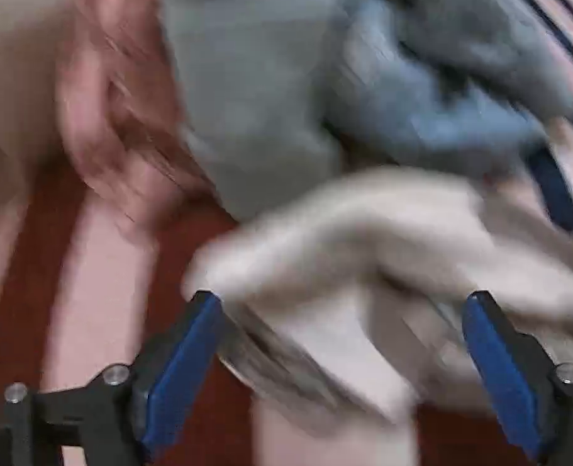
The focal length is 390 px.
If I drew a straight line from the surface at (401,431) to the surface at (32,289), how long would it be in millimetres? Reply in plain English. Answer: approx 237 millimeters
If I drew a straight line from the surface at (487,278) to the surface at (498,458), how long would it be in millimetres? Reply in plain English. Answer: approx 100 millimeters
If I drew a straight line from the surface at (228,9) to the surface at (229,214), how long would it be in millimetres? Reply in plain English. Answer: approx 130 millimeters
